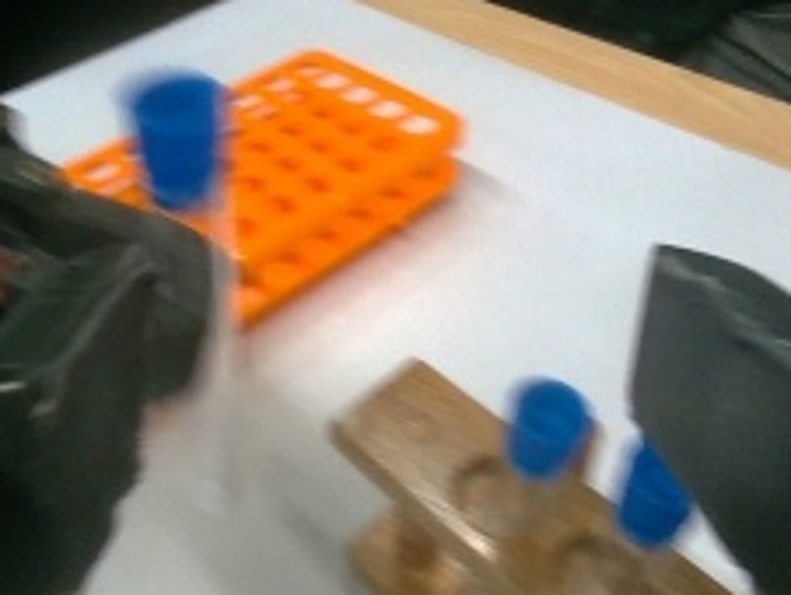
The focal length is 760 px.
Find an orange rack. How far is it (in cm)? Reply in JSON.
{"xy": [341, 141], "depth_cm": 37.7}
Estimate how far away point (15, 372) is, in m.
0.067
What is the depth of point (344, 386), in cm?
32.5
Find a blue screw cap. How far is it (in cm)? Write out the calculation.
Location: (656, 505)
Endpoints: (628, 481), (677, 530)
Apparent size = sqrt((677 - 628)^2 + (530 - 481)^2) = 69 px
Actual size ≈ 1.3 cm
Distance from the camera = focal length * actual size / apparent size = 760 * 1.3 / 69 = 14.3 cm
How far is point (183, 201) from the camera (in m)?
0.125
